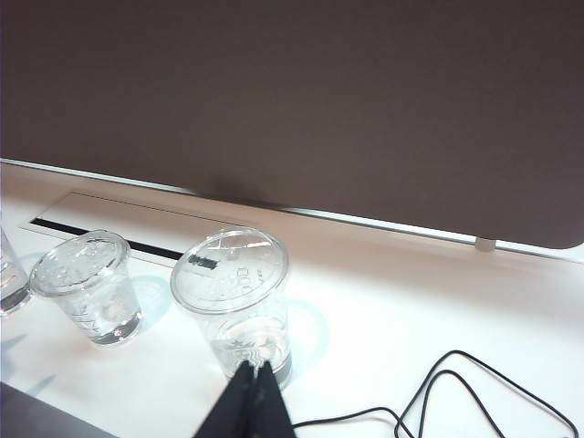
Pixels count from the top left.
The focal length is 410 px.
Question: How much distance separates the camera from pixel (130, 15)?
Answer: That's 509 mm.

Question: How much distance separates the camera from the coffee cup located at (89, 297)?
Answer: That's 411 mm.

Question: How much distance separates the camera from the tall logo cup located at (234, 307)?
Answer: That's 302 mm.

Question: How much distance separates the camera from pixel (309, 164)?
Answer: That's 541 mm.

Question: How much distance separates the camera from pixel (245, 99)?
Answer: That's 517 mm.

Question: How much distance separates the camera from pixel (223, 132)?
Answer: That's 569 mm.

